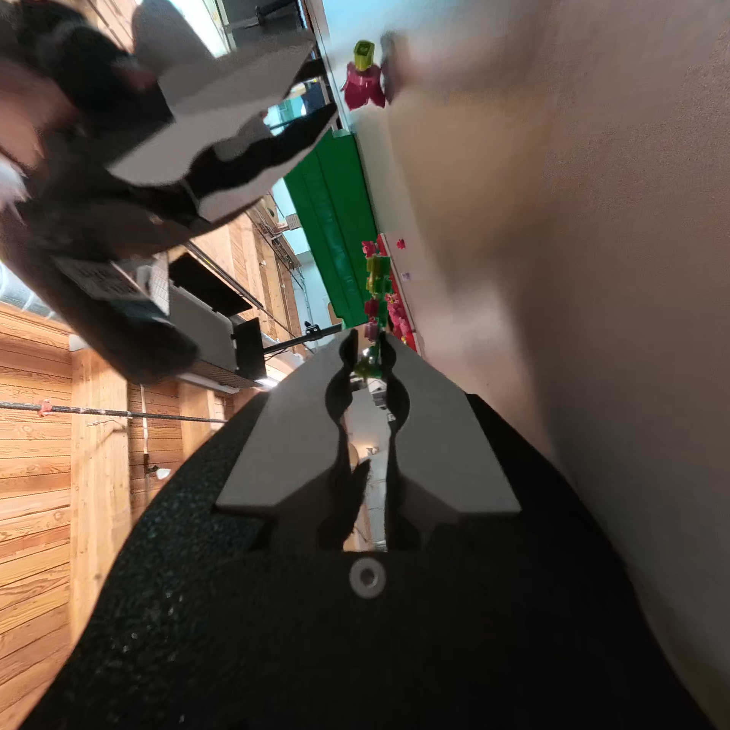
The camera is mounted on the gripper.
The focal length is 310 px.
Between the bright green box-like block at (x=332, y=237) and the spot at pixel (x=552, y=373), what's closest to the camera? spot at pixel (x=552, y=373)
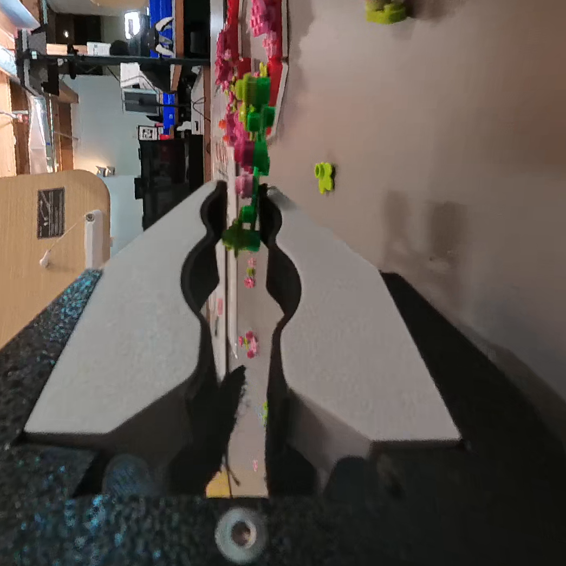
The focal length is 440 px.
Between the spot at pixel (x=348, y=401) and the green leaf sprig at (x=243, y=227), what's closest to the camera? spot at pixel (x=348, y=401)
